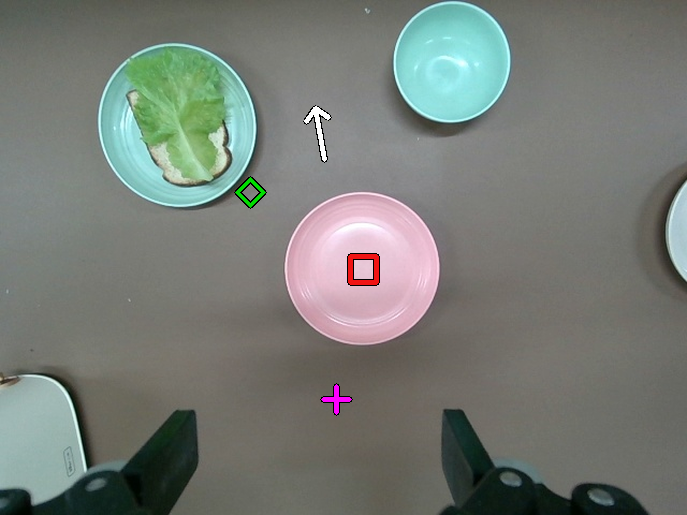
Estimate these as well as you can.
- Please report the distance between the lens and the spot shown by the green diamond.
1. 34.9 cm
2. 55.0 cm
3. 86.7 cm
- 2
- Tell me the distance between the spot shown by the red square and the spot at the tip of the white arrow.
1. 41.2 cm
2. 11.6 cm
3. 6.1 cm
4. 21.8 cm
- 4
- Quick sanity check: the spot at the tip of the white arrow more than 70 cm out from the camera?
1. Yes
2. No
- 2
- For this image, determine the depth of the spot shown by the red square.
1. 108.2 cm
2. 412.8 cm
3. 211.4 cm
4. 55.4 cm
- 4
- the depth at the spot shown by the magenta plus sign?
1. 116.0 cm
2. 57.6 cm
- 2
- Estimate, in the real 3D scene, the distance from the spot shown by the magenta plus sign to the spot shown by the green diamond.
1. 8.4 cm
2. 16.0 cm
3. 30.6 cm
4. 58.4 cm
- 3
